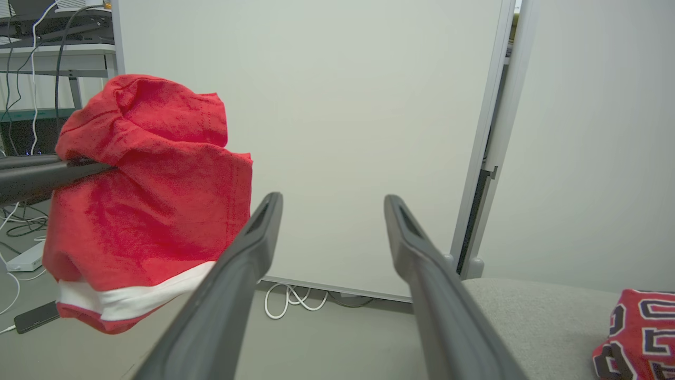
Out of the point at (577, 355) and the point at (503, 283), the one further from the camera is the point at (503, 283).
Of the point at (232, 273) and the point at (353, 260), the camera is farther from the point at (353, 260).
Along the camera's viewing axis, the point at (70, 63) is 88.3 centimeters out.
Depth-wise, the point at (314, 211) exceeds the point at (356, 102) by 10.9 centimeters.
